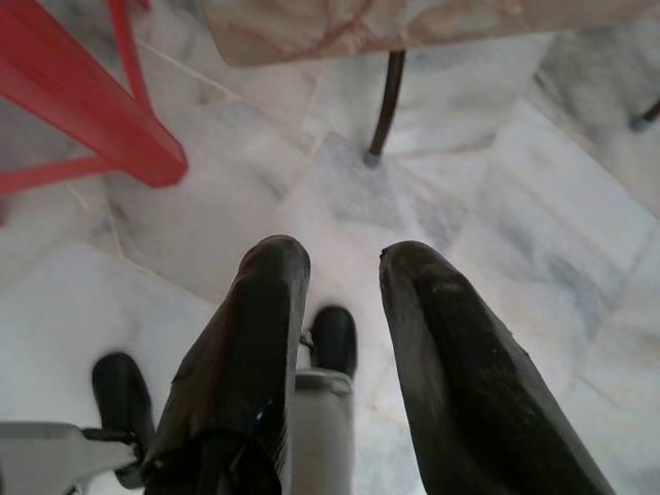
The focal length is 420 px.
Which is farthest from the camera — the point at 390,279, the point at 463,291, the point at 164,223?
the point at 164,223

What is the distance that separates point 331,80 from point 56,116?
41.9 cm

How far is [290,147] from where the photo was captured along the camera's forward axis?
679mm

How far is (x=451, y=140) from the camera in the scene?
0.70 meters

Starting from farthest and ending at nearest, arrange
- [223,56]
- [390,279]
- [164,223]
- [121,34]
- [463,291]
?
1. [164,223]
2. [121,34]
3. [223,56]
4. [390,279]
5. [463,291]

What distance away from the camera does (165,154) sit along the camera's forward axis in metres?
0.59

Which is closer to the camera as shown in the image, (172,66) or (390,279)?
(390,279)

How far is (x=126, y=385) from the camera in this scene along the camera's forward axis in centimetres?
60.2

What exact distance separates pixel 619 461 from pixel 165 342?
744mm

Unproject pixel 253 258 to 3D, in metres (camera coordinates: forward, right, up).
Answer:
(0.096, -0.018, -0.003)

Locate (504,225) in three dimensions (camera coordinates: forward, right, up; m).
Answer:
(0.688, 0.288, 0.030)

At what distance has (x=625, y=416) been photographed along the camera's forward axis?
0.67 meters

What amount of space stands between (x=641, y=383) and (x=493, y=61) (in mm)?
591

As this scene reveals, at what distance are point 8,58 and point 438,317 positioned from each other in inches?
16.65

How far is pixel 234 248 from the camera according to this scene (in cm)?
65.7

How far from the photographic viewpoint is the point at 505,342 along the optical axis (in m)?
0.06

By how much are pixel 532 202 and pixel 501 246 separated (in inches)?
3.70

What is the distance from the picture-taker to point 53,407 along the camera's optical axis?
2.033ft

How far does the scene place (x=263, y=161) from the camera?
0.68 m

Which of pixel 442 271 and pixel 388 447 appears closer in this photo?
pixel 442 271

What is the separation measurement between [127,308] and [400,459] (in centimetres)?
48.2

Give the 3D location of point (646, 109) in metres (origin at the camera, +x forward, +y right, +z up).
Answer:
(0.725, 0.551, 0.235)

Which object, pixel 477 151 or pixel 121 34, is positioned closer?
pixel 121 34
